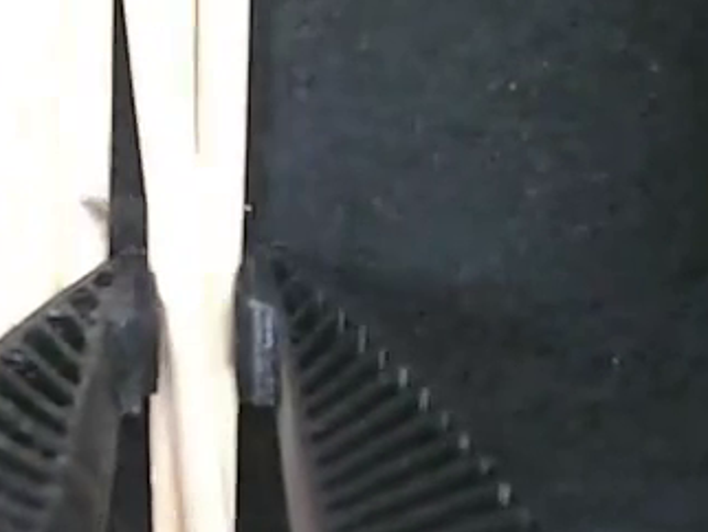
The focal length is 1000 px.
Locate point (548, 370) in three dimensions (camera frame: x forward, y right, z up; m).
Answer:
(0.135, 0.025, -0.013)

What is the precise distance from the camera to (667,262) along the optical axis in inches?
5.12

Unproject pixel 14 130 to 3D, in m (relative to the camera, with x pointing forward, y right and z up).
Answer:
(0.109, -0.038, 0.015)

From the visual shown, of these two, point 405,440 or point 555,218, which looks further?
point 555,218

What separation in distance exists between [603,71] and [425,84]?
0.069 ft

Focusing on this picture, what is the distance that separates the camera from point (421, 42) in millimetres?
115

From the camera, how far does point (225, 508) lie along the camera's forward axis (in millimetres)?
131

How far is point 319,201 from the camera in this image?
0.12 meters

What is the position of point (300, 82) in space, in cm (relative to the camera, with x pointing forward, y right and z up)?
(11.5, -0.6, 2.1)

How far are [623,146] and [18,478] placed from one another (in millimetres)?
78

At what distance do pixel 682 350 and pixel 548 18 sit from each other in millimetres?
48

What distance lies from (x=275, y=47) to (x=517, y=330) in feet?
0.16

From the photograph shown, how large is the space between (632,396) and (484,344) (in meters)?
0.02

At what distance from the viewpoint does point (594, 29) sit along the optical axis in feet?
0.38

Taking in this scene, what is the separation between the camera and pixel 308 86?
0.12 metres

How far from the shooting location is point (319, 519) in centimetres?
9.3

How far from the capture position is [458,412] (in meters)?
0.14

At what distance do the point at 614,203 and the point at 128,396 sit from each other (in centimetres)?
6.3

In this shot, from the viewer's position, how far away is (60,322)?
10.9 centimetres
